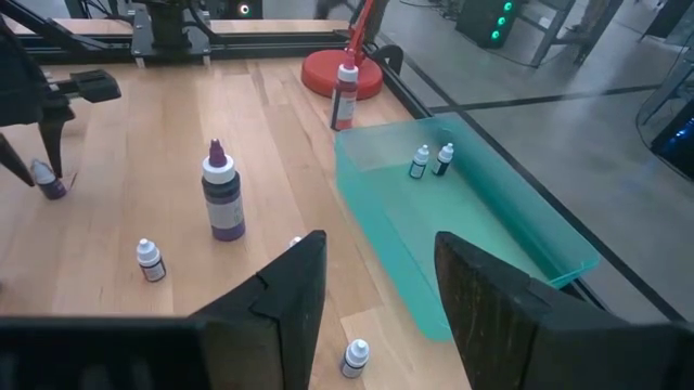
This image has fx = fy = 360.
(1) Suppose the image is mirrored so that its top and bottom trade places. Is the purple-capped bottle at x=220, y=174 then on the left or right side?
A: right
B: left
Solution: B
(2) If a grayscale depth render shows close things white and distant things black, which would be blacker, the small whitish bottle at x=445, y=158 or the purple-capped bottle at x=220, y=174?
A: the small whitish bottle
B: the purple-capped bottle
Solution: A
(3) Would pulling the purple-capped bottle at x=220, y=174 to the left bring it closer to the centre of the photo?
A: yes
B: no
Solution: B
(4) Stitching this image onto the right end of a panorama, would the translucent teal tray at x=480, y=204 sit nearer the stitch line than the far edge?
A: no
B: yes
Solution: A
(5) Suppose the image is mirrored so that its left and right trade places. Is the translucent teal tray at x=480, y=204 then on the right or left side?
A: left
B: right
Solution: A
